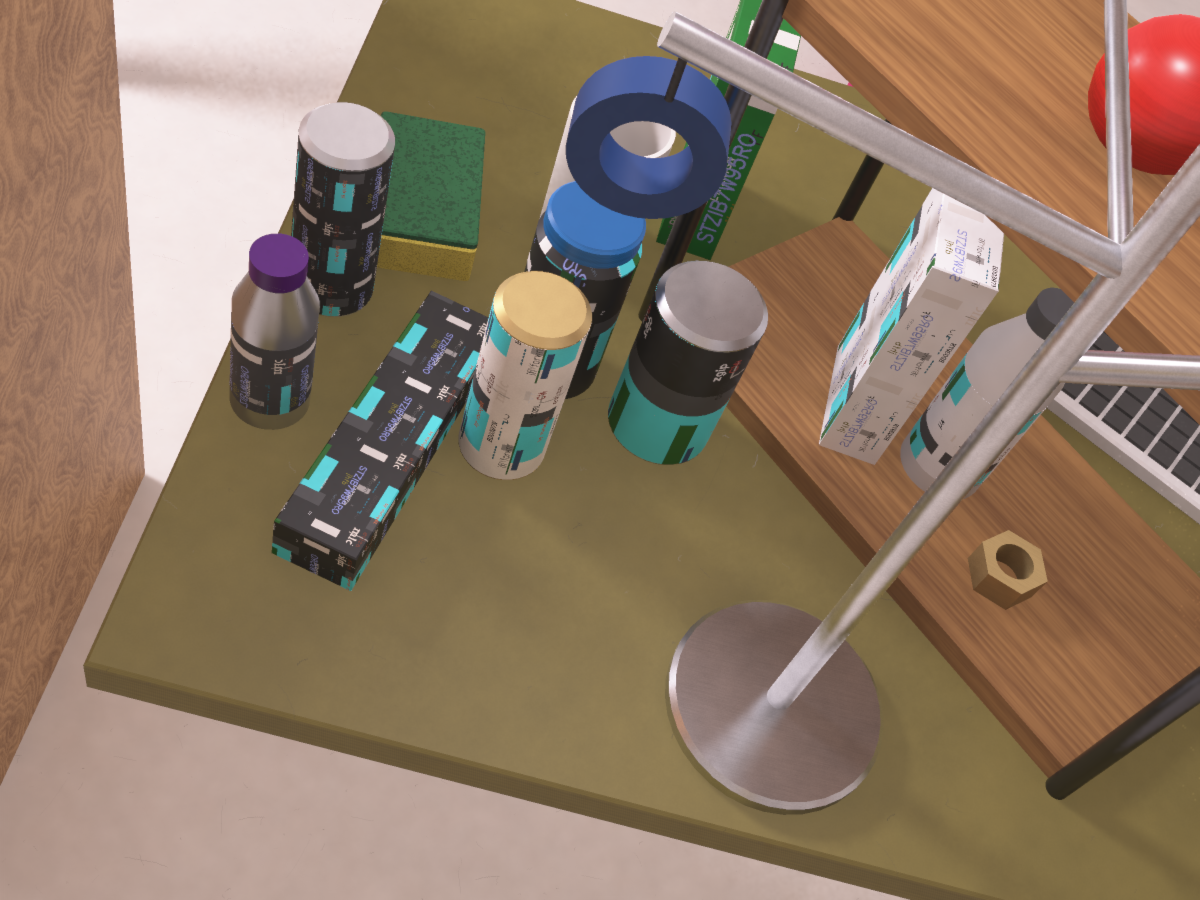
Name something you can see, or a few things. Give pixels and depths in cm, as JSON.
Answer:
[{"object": "nut", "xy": [1014, 558], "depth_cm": 82.9}]

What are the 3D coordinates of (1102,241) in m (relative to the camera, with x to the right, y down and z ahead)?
(0.169, -0.070, 0.457)

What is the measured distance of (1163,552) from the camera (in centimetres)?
87.3

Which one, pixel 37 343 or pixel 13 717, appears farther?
pixel 13 717

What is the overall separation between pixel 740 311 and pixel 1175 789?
380 mm

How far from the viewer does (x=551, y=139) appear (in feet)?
3.227

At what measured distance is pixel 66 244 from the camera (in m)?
1.231

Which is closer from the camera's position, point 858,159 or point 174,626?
point 174,626

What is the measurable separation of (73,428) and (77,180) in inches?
11.99

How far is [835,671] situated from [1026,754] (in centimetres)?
12.5

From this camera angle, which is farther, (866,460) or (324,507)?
(866,460)

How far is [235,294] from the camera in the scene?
2.371 ft

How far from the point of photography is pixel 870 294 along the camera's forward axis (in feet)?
2.822

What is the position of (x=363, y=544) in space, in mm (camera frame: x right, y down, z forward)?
(-125, 50, 720)

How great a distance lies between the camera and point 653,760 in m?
0.728

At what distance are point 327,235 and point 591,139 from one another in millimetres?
360

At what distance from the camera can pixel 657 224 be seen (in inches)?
37.77

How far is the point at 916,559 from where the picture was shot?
823 millimetres
